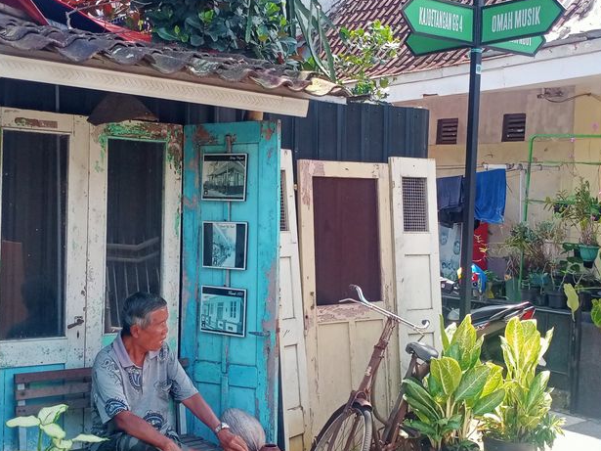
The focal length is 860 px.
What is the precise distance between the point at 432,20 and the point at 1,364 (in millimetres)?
3446

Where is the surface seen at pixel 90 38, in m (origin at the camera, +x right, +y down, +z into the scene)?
(-1.02, -0.91, 4.15)

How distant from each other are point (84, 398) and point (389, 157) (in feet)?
9.63

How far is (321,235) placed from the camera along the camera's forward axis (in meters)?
6.24

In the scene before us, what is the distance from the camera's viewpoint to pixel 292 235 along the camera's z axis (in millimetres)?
5894

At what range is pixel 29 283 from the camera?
4.93 metres

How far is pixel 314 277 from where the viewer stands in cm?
606

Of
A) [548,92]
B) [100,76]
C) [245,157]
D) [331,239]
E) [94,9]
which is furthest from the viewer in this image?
[548,92]

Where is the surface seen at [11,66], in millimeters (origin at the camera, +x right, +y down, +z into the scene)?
(-1316, -725, 3883)

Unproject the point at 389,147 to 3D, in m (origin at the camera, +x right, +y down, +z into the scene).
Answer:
(0.69, -0.61, 6.65)

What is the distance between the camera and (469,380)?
224 inches

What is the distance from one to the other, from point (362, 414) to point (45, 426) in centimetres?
238

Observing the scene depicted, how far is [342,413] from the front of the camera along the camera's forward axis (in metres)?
5.64

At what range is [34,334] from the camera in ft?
16.2

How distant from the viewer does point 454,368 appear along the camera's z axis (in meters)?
5.59

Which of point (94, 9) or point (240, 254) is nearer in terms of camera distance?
point (240, 254)

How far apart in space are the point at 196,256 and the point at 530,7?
2.72 metres

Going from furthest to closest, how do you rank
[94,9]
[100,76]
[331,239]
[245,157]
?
[94,9], [331,239], [245,157], [100,76]

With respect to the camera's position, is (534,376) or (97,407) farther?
(534,376)

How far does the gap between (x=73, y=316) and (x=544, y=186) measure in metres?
7.06

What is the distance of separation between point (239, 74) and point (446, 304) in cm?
597

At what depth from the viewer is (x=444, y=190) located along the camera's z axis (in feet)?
36.2

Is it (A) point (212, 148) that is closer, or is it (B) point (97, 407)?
(B) point (97, 407)
